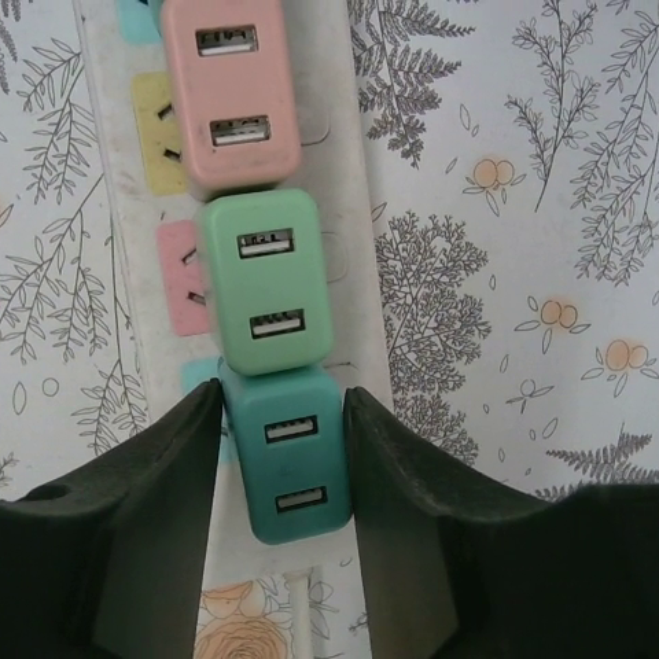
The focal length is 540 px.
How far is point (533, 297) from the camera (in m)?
0.212
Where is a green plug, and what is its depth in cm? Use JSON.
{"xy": [264, 282], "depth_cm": 12.7}
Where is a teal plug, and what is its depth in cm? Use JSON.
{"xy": [284, 460], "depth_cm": 13.1}
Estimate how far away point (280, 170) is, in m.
0.128
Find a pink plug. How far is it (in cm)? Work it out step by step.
Location: (229, 88)
Edges: (172, 99), (292, 82)
Size in pixels = √((292 − 172)² + (99 − 82)²) = 121 px
Actual size ≈ 2.8 cm
Distance from the camera = focal length × actual size / size in pixels = 540 × 2.8 / 121 = 12.5 cm
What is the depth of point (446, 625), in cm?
6.1
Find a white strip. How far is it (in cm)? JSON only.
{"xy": [148, 254], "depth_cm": 18.0}
